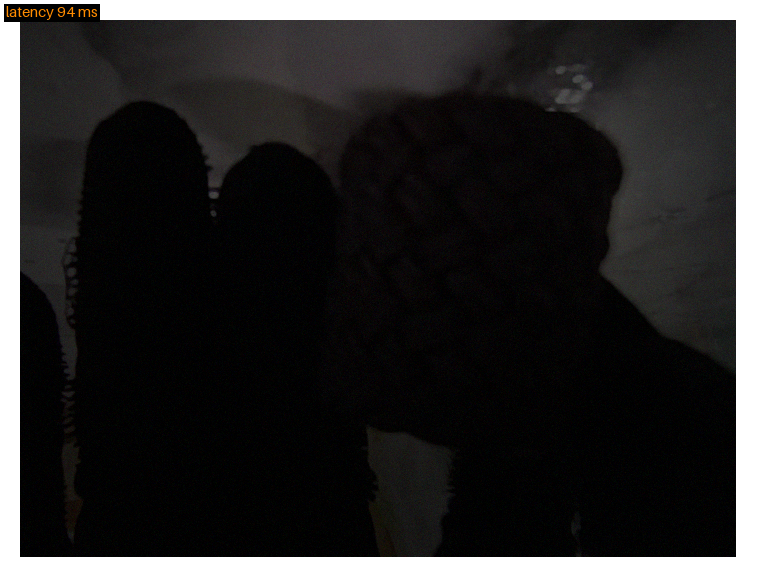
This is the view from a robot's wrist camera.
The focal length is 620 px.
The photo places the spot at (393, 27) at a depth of 8cm.
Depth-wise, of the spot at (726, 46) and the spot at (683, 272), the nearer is the spot at (726, 46).
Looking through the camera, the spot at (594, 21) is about 9cm away.
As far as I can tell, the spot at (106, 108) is 8cm from the camera.
